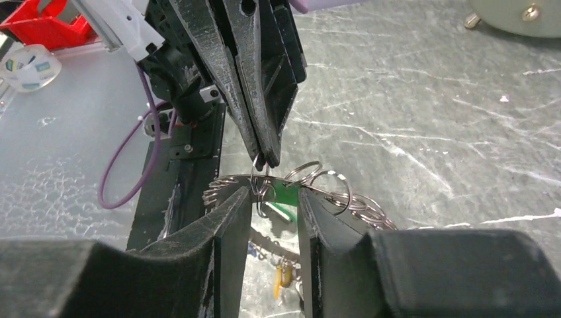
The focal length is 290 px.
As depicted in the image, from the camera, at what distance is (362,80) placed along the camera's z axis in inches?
19.25

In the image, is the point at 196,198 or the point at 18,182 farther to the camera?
the point at 18,182

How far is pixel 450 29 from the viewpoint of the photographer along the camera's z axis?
1.719 feet

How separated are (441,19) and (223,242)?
0.629 m

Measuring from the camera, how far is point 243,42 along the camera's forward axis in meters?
0.145

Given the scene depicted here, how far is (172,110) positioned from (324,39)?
320mm

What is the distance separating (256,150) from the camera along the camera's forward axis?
0.470 ft

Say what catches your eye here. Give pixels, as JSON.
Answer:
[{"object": "keyring", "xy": [231, 177]}, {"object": "green key", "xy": [286, 193]}]

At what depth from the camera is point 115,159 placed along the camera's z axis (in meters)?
0.478

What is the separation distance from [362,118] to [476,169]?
0.552 ft

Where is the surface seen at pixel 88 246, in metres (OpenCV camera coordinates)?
(-0.023, 0.010, 0.033)

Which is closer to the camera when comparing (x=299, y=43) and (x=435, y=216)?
(x=299, y=43)

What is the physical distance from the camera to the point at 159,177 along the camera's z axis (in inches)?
17.32

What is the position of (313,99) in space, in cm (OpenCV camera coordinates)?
(4.6, -9.9, 48.4)

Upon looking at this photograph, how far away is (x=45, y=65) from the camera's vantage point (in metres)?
0.637

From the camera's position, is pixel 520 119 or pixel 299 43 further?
pixel 520 119

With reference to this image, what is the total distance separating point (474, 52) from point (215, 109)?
17.76 inches

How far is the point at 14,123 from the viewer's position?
0.584m
